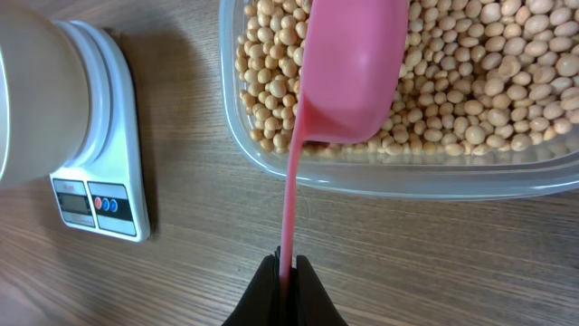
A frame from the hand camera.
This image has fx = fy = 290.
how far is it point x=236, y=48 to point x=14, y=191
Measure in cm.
approximately 51 centimeters
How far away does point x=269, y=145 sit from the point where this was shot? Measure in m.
approximately 0.14 meters
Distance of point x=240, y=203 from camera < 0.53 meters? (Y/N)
Y
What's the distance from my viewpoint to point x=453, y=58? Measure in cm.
approximately 12 centimeters
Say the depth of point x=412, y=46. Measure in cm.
approximately 12 centimeters
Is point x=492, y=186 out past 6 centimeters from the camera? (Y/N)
Y
